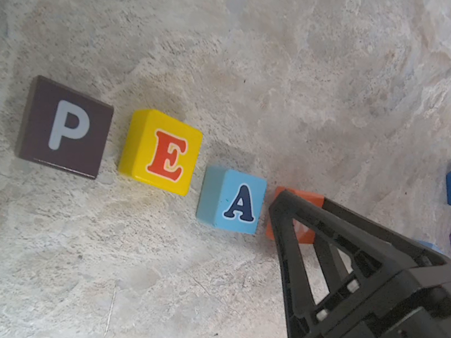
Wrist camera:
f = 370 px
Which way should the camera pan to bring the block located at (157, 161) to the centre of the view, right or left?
Left

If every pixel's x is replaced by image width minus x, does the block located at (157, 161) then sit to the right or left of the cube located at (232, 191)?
Right

